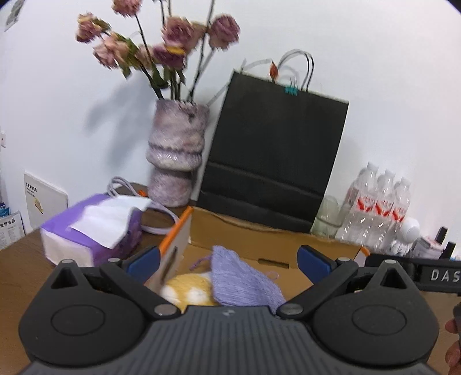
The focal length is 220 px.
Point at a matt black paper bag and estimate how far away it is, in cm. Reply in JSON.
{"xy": [276, 142], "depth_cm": 41.9}
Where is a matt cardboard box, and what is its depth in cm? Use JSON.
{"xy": [268, 249], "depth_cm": 36.8}
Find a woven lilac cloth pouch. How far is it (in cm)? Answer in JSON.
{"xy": [239, 284], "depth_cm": 21.9}
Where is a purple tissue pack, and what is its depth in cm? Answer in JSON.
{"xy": [63, 242], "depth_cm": 19.7}
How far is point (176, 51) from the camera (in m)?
0.302
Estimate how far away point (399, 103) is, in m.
0.420
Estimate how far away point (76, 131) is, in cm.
61.0
